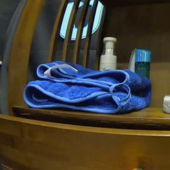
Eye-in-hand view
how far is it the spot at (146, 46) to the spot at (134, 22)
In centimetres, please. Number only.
11
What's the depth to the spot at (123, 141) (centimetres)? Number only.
15
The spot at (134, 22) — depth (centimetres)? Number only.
55
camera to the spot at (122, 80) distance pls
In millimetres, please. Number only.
249
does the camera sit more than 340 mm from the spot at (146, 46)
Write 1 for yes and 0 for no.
1
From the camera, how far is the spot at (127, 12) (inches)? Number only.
22
